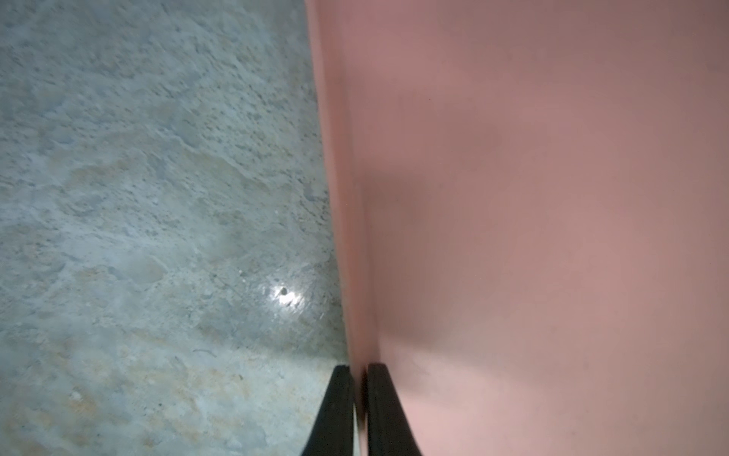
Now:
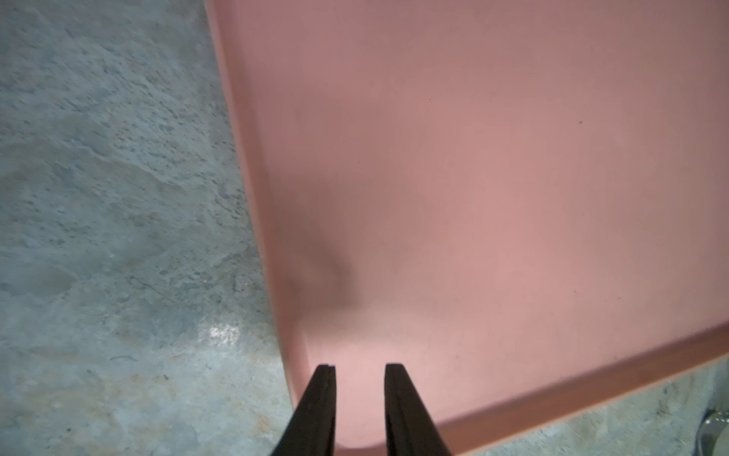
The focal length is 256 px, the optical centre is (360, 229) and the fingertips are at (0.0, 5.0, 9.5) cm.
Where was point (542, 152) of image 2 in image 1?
out of view
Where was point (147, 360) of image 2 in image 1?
[225, 358]
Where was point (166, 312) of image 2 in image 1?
[244, 315]
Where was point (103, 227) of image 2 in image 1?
[190, 222]
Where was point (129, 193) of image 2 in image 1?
[215, 189]
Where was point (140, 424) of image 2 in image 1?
[217, 414]
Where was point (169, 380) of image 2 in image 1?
[243, 381]
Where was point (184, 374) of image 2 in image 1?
[258, 378]
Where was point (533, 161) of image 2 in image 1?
out of view
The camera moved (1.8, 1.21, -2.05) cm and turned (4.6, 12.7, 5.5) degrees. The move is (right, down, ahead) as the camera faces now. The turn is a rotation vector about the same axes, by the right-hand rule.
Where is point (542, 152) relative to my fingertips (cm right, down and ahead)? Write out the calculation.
Match in image 1: out of view, so can't triangulate
Depth by eye ~ 12.8 cm
Right of the camera ~ 9.1 cm
Down from the camera ~ -3.6 cm
From the fingertips = (right, down, depth) - fingertips = (9.1, -3.6, 12.8) - (0.0, 5.0, 9.5) = (9.1, -8.6, 3.3) cm
If I closed now, would that point be between the fingertips? no
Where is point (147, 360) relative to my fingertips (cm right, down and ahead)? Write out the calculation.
Match in image 1: (225, 358)
Lens distortion: small
With the camera's turn undone = (225, 358) rotated by (-4.6, -12.7, -5.5) degrees = (149, 427)
Shift in y = 427 - 360 = 67 px
Pixels from centre = 427 - 229 = 198 px
Depth = (focal length * move down - pixels from centre * move ahead) / shift = (256 * 1.21 - 198 * (-2.05)) / 67 = (309.76 - (-405.9)) / 67 = 715.66 / 67 = 10.7 cm
Right of the camera ~ -9.0 cm
Down from the camera ~ 5.1 cm
From the fingertips = (right, down, depth) - fingertips = (-9.0, 5.1, 10.7) - (0.0, 5.0, 9.5) = (-9.0, 0.1, 1.2) cm
If I closed now, would that point be between the fingertips? no
